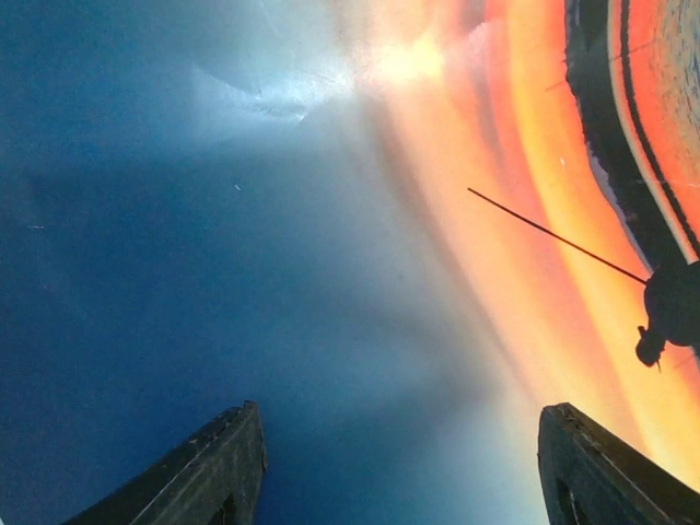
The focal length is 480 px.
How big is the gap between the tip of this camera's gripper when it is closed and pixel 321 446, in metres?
0.016

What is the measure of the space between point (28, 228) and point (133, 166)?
2.2cm

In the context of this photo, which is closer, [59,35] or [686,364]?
[59,35]

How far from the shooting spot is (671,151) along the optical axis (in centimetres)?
12.2

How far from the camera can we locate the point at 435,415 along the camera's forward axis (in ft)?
0.333

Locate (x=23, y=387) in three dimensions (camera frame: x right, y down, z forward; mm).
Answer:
(-59, 23, 91)

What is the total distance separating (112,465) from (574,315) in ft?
0.340

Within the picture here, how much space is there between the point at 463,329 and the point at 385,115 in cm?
5.1

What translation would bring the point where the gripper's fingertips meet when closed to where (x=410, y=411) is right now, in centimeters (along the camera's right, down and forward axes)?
(0.3, -0.2, 0.6)

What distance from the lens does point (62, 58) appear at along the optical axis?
0.088 m

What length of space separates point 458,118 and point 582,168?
0.036 metres

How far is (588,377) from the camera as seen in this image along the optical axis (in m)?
0.109

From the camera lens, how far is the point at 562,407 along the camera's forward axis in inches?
3.36

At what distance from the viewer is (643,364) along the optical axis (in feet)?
0.368

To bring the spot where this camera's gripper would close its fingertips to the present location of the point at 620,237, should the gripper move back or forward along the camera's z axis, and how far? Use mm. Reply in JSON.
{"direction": "forward", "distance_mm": 21}

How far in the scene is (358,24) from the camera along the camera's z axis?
0.320ft

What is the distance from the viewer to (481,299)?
108 mm

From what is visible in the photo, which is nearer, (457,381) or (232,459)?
(232,459)

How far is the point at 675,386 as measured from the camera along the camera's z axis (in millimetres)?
113

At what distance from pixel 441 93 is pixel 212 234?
0.194 feet

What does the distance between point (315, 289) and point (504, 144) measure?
57 millimetres

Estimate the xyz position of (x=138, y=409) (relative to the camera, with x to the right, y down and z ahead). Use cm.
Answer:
(-4.0, 2.8, 9.4)

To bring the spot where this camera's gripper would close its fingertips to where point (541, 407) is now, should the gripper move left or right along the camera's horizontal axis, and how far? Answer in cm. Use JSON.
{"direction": "right", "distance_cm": 3.5}

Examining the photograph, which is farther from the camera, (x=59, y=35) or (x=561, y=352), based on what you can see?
(x=561, y=352)

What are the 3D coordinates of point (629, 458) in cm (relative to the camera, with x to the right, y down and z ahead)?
(4.0, 2.8, 6.4)
